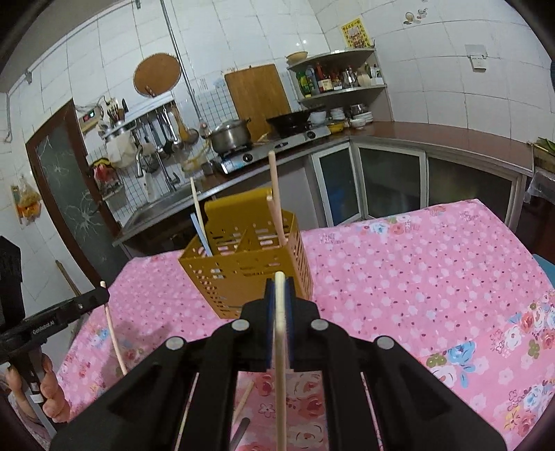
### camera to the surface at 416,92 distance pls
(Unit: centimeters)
Approx. 104.2 cm.

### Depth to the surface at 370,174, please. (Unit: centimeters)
Approx. 123.3 cm.

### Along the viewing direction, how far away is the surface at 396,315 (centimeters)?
Approx. 23.0 cm.

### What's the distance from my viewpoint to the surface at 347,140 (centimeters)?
Approx. 121.5 cm.

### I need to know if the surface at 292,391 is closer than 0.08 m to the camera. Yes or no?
No.

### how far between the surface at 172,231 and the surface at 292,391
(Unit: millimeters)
Approx. 1078 mm.

